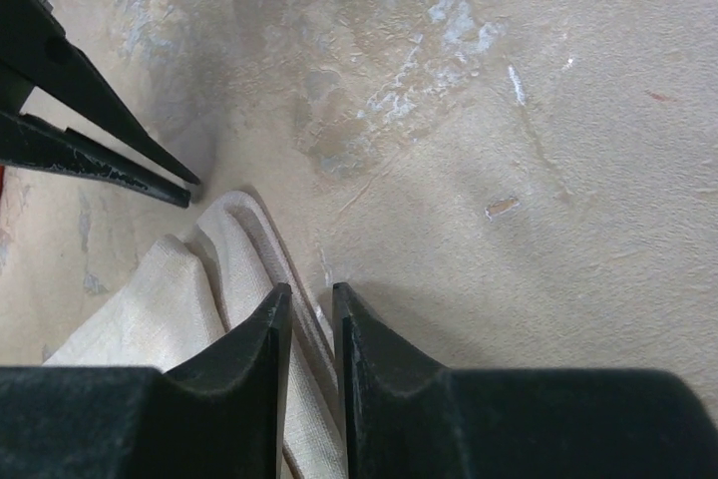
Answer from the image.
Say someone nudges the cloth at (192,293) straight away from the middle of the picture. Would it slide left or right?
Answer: left
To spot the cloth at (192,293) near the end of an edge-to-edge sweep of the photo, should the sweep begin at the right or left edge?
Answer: right
